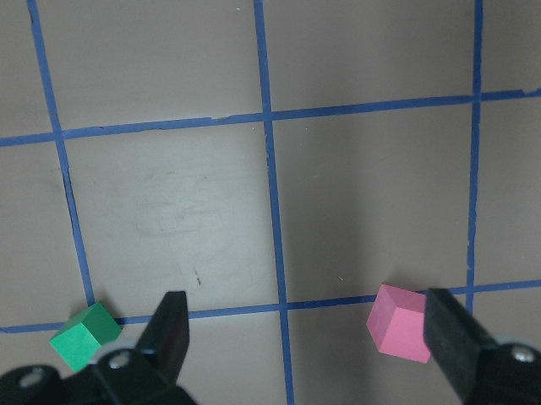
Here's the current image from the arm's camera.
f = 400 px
Question: How far away from the viewer does pixel <518, 211> sit, in inches? Roughly is fine. Say it as you would aloud.
Answer: nineteen inches

Question: What's the range from the camera to pixel <230, 388>, in inches? Roughly is fine. Say it as you would aloud.
Answer: twenty-one inches

Question: How far away does pixel <200, 145> sit from the point where this was shot, in inches? Roughly is fine. Say it as you would aloud.
Answer: eighteen inches

